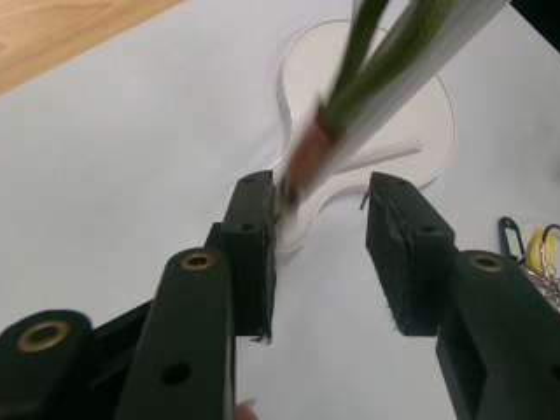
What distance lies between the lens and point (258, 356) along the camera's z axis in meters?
0.238

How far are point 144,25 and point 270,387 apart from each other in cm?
27.4

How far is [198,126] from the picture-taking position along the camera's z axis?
27.7cm

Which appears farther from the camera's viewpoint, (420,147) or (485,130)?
(485,130)

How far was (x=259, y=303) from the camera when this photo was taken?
8.2 cm

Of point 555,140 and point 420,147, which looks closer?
point 420,147

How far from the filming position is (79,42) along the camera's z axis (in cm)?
29.2

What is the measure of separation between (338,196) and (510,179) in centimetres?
19.3

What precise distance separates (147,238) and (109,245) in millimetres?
22

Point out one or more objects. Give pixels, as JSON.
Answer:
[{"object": "brown tag", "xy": [307, 161]}]

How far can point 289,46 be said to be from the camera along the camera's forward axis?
327mm

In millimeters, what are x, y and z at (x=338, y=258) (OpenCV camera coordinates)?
(43, 35, 276)

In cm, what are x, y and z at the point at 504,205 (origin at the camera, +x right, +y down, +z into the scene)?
(21.2, -0.4, 34.6)

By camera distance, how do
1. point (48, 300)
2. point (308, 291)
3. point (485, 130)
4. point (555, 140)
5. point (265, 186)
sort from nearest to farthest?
point (265, 186)
point (48, 300)
point (308, 291)
point (485, 130)
point (555, 140)

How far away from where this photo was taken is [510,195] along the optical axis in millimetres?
353

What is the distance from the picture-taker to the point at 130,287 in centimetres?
22.9

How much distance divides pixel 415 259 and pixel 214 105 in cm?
24.0

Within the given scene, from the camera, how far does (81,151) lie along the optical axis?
24.7cm
